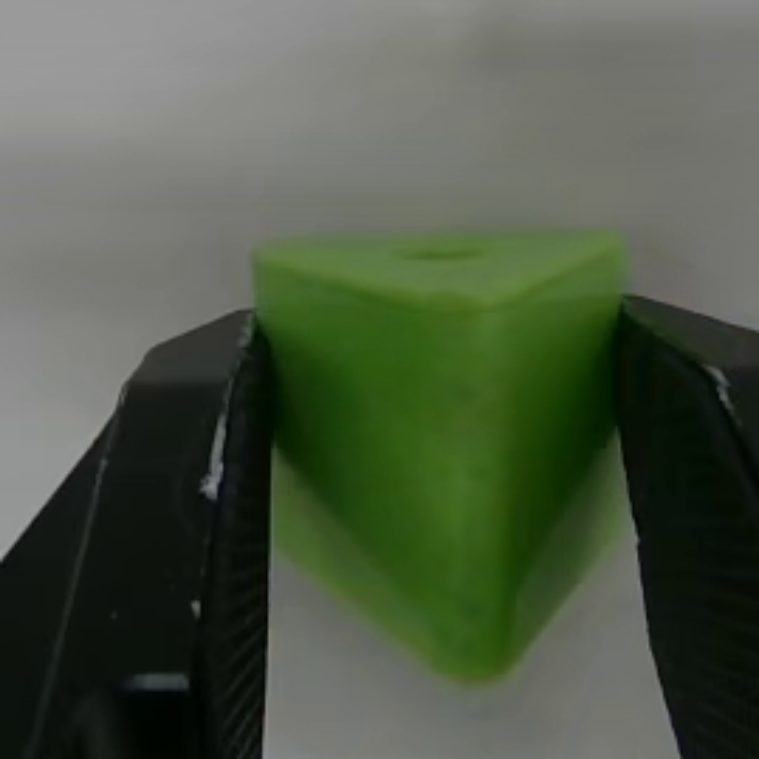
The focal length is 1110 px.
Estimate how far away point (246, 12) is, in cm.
9.8
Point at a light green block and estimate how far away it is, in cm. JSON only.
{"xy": [441, 413], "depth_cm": 7.9}
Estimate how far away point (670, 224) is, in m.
0.098
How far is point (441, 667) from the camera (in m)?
0.085
